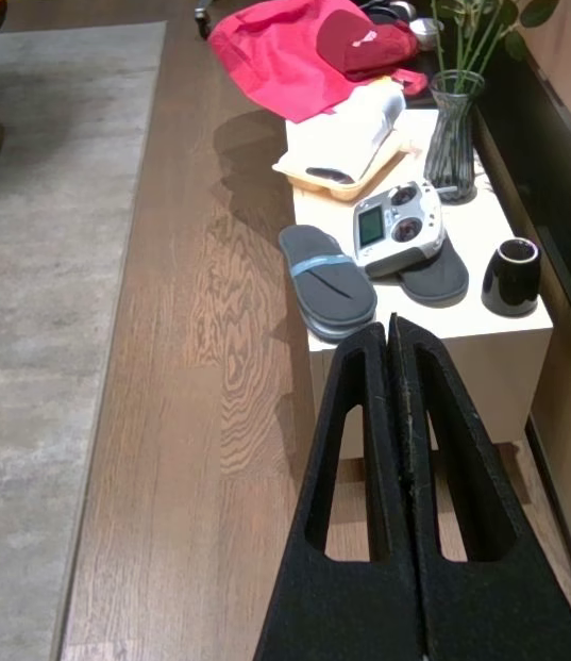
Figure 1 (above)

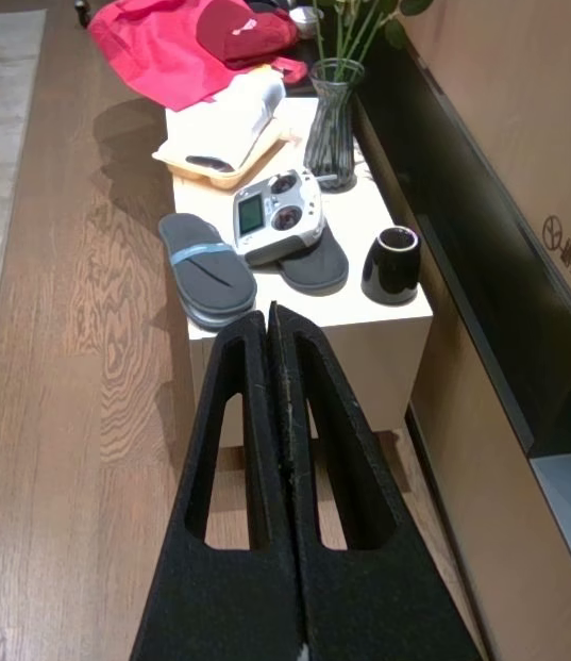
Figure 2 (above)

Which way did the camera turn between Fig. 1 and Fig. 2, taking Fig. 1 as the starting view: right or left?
right
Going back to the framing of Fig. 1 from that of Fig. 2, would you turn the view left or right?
left
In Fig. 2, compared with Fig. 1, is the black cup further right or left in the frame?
left
